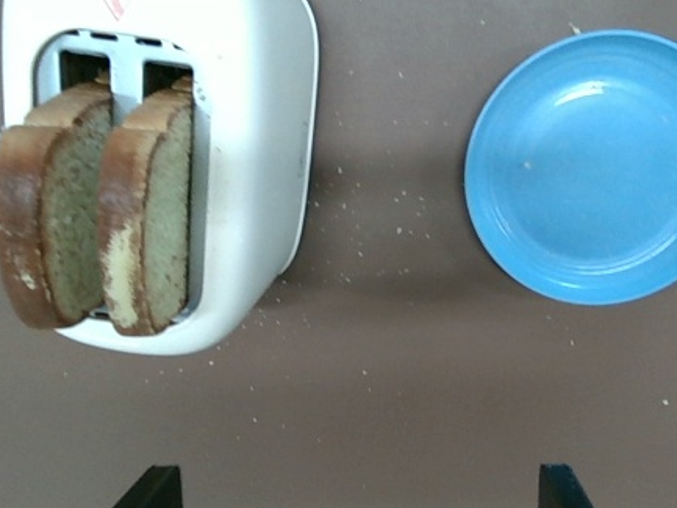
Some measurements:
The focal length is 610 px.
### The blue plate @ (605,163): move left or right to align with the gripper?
Left.

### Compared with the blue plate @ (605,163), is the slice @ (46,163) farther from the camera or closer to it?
Closer.

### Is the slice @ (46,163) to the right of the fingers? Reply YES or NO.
NO.

